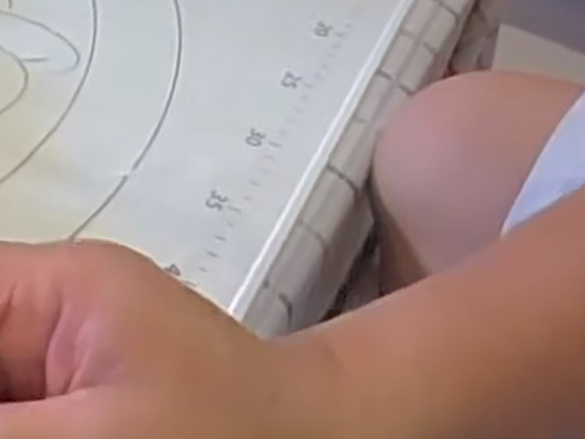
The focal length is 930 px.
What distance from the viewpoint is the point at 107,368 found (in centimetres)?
21.5

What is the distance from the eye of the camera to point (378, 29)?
0.570 meters

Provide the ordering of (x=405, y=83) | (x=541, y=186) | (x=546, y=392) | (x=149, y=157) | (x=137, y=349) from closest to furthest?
(x=137, y=349) < (x=546, y=392) < (x=541, y=186) < (x=149, y=157) < (x=405, y=83)

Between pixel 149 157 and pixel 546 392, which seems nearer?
pixel 546 392

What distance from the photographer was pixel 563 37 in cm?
138.1

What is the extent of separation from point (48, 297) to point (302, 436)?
6.8 cm

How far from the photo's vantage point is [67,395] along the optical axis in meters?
0.217

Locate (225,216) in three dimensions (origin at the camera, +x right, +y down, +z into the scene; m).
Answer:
(-0.034, -0.002, 0.467)

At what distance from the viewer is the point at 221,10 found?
55.6cm

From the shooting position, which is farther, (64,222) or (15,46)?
(15,46)

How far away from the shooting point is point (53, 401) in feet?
0.707

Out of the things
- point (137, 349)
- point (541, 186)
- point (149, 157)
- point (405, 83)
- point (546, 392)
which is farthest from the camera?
point (405, 83)

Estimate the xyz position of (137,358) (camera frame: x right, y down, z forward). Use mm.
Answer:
(-36, 32, 215)

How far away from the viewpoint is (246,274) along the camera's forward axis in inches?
17.56

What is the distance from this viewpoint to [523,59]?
130.0 cm

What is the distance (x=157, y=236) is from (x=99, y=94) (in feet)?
0.335

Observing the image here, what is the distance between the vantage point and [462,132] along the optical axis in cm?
48.0

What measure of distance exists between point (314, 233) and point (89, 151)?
0.406ft

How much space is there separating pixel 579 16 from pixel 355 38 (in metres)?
0.901

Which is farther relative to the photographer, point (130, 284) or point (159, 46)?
point (159, 46)

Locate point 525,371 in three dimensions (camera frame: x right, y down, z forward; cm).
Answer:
(6.5, 4.2, 28.2)

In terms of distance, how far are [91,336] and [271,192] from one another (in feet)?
0.886

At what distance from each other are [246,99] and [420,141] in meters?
0.098
